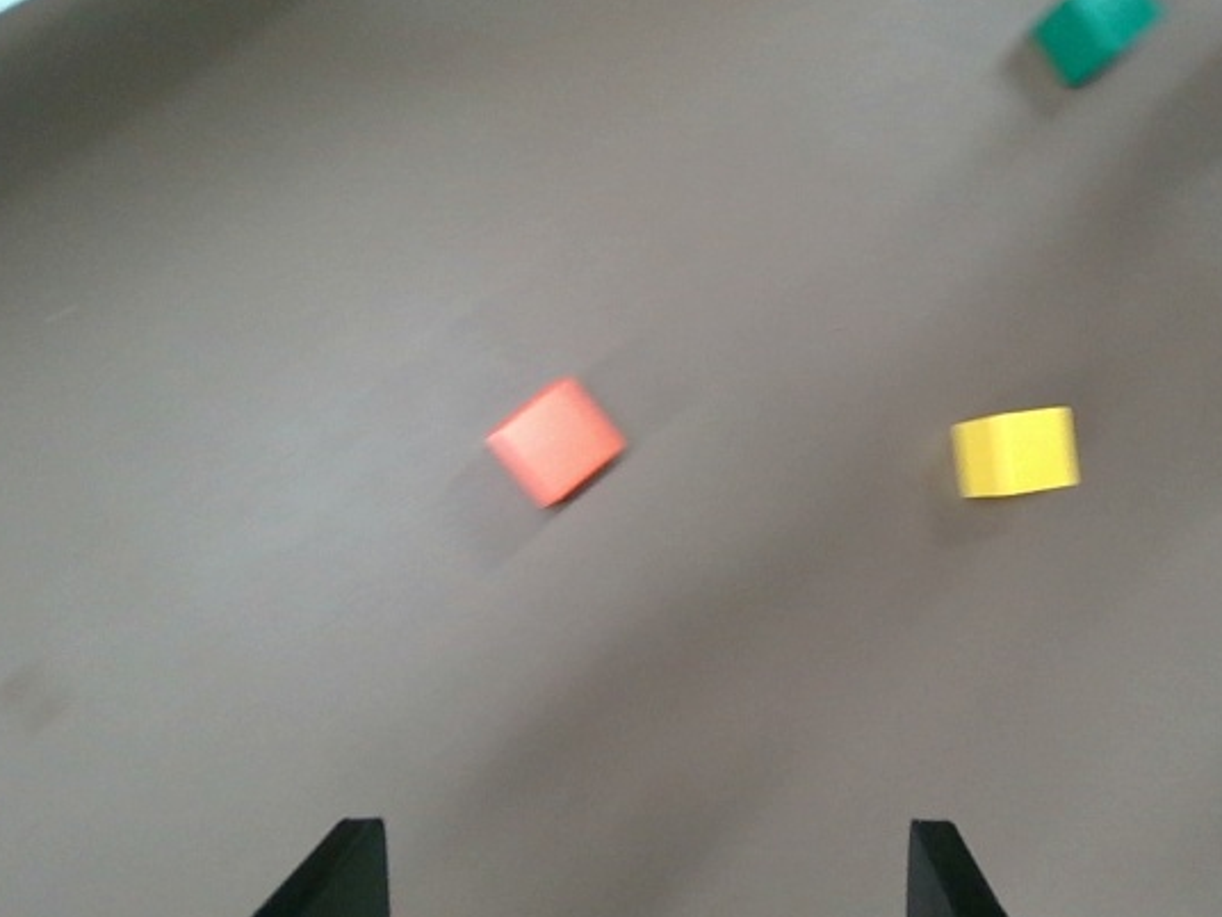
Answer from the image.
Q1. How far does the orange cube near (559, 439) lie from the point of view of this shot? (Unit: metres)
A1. about 0.478 metres

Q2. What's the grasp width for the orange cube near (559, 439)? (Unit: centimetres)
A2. about 5.8 centimetres

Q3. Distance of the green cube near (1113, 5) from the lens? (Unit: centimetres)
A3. about 57.1 centimetres

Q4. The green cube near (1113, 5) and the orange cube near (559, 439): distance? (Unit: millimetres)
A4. about 460 millimetres

